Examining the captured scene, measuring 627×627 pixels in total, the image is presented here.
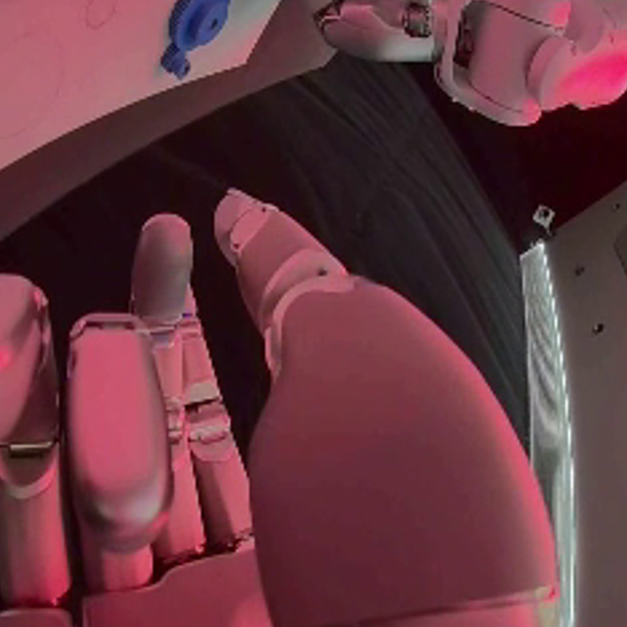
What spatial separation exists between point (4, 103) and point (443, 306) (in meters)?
1.458

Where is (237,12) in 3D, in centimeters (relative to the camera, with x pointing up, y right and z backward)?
(23.9, -6.8, -30.6)

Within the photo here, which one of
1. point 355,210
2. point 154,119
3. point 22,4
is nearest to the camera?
point 22,4

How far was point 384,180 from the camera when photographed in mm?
1487

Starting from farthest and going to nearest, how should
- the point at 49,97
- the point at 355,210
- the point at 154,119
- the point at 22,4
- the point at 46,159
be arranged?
the point at 355,210, the point at 154,119, the point at 46,159, the point at 49,97, the point at 22,4

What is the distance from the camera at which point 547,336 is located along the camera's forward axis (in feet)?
6.345

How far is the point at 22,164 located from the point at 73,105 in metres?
0.056

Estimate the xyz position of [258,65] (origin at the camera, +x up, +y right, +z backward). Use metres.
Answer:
(0.281, -0.071, -0.464)

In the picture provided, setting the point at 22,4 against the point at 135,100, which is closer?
the point at 22,4

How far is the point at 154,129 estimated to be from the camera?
1.182ft

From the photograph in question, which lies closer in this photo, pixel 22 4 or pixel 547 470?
pixel 22 4

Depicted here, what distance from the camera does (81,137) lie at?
0.841 feet

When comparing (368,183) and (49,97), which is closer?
(49,97)

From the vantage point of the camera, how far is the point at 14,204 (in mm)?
226

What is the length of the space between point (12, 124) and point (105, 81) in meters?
0.080

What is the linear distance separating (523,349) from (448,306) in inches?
33.18

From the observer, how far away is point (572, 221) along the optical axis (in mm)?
2465

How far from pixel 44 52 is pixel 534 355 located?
2280 mm

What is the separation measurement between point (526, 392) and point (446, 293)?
2.458 ft

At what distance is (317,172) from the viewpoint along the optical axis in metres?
1.184

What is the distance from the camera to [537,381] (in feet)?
5.769

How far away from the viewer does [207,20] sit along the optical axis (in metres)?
0.243

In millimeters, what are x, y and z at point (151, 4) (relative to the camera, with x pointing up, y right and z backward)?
(177, -107, -203)
